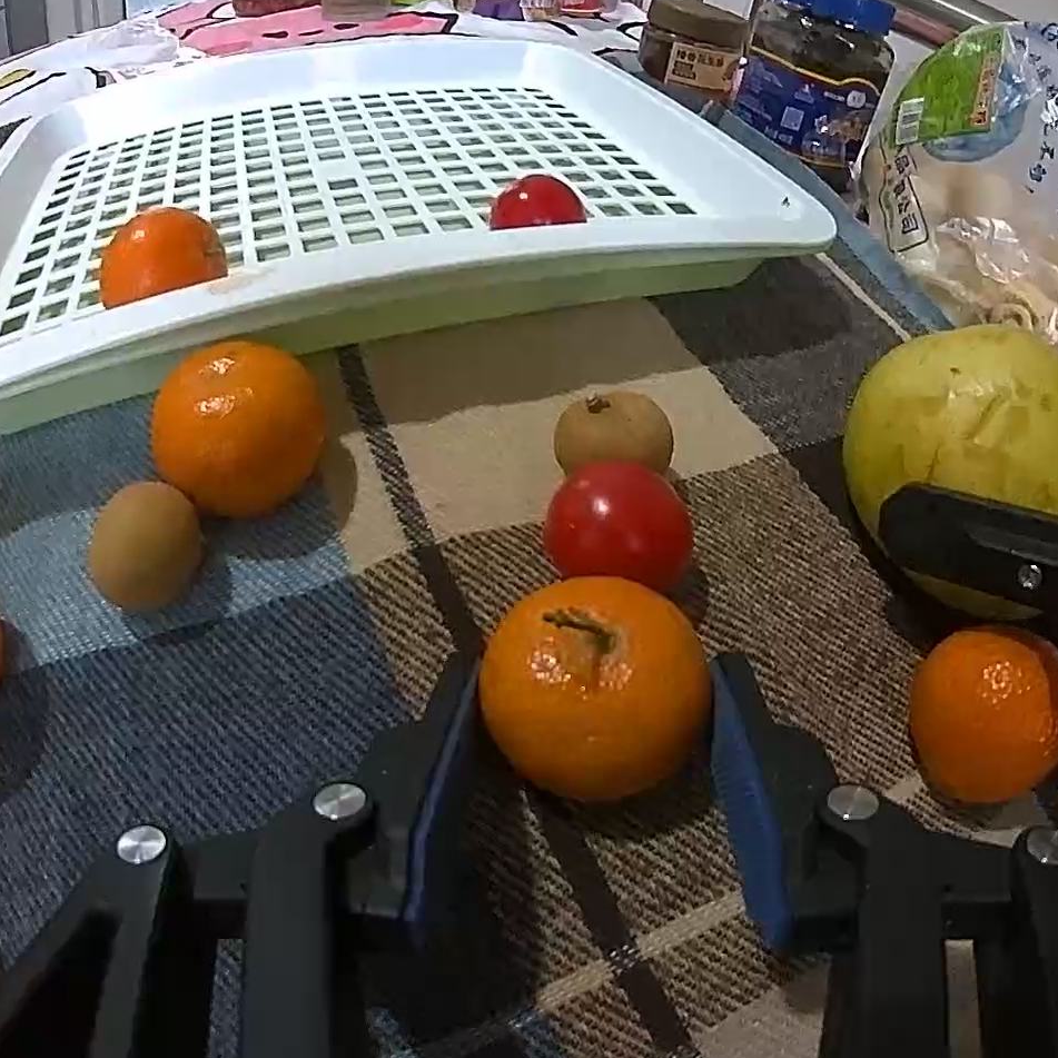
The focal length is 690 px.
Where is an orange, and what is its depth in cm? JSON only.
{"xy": [593, 674], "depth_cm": 10.0}
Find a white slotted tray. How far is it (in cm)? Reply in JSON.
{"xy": [346, 172], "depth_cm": 23.7}
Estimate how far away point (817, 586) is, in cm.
15.6
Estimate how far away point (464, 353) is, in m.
0.189
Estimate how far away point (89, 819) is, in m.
0.090
